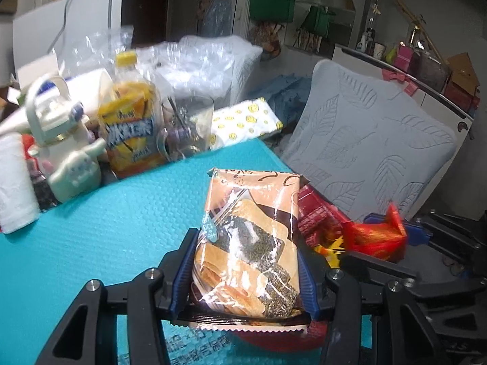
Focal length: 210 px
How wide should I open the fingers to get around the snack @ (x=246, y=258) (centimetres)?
4.9 cm
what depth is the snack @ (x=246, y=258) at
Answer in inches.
3.7 in
